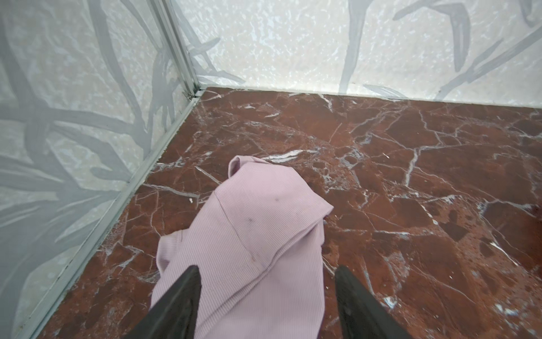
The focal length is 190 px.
gripper tip distance to the mauve cloth at [253, 239]:
5 inches
